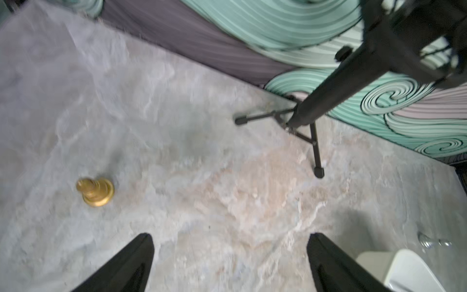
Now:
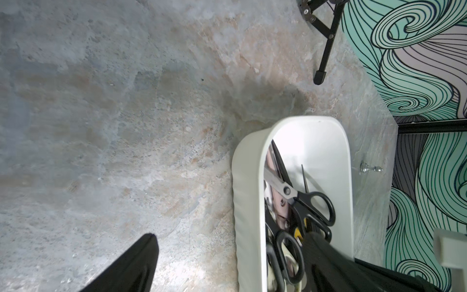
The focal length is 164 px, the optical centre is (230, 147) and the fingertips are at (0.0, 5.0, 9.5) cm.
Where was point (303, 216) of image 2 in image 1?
out of view
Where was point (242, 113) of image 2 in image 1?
[250, 240]
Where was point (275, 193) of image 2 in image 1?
out of view
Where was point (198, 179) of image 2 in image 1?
out of view
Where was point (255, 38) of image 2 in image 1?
[248, 170]
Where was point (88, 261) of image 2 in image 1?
out of view
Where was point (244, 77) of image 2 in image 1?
[245, 207]
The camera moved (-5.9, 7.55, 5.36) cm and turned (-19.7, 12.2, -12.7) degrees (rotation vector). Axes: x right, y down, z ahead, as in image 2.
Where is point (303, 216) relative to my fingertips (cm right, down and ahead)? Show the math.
Match in image 1: out of view, so can't triangulate
Depth: about 20.8 cm
Right of the camera: about 9.2 cm
Down from the camera: about 8.2 cm
Offset = (right, down, depth) - fingertips = (9.2, 8.2, 20.8) - (0.0, 5.0, 9.5) = (9.2, 3.2, 11.3) cm
Between the fingers? no
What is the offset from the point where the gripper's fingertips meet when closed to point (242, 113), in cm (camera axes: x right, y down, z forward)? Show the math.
Match in image 1: (250, 240)
Lens distortion: small, but non-square pixels can throw off triangulation
Depth: about 20.2 cm
Right of the camera: about 1.5 cm
Down from the camera: about -3.9 cm
Offset = (right, down, depth) - fingertips = (1.5, -3.9, 20.2) - (0.0, 5.0, 9.5) = (1.5, -8.9, 10.7) cm
Between the fingers? no
